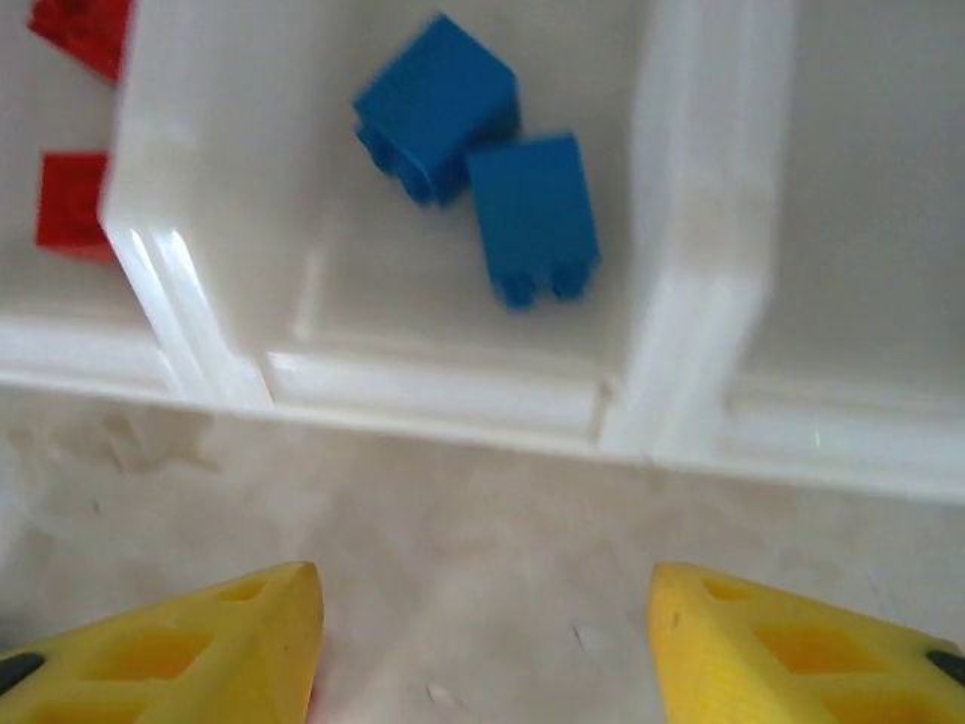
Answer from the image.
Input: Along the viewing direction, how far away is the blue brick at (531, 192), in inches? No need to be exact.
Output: Around 7 inches
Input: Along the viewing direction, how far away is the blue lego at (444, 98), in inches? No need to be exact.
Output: Around 7 inches
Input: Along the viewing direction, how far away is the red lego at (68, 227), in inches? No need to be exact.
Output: Around 7 inches
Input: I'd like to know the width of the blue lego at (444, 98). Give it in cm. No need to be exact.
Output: Around 3 centimetres
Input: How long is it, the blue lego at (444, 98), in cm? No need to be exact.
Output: Around 5 centimetres
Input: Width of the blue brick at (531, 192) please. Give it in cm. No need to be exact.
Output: Around 3 centimetres
